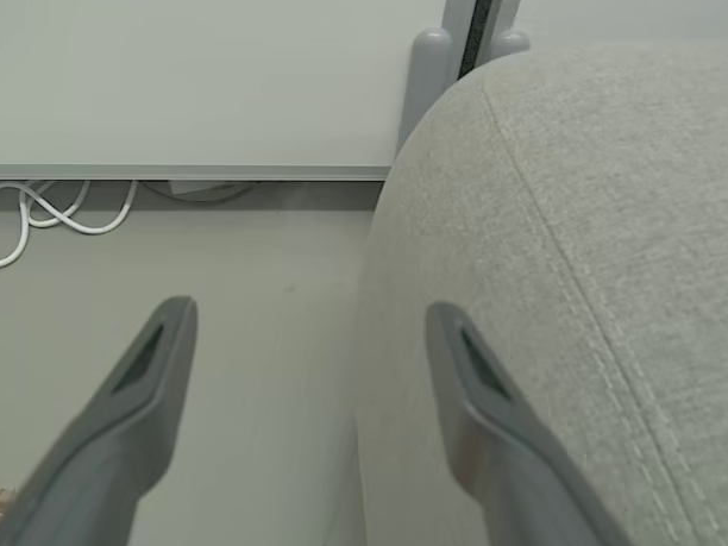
Could you estimate how far pixel (x=683, y=270) is from the camera?
(1) 17.5 cm
(2) 10.7 cm
Answer:
(1) 17.5 cm
I'm trying to figure out how much farther back pixel (x=294, y=433) is than pixel (x=433, y=121). Any idea?
(1) 19.5 cm
(2) 11.9 cm
Answer:
(1) 19.5 cm
Between pixel (x=318, y=444) and pixel (x=537, y=520), which is further from where the shot was taken?
(1) pixel (x=318, y=444)
(2) pixel (x=537, y=520)
Answer:
(1) pixel (x=318, y=444)
Order pixel (x=577, y=149) and pixel (x=234, y=286) by distance to the camera: which is closest?
(1) pixel (x=577, y=149)
(2) pixel (x=234, y=286)
Answer:
(1) pixel (x=577, y=149)
Distance, pixel (x=234, y=286) to pixel (x=433, y=121)?
(1) 61.8 cm
(2) 14.5 cm
(3) 38.1 cm
(4) 23.5 cm
Answer:
(3) 38.1 cm
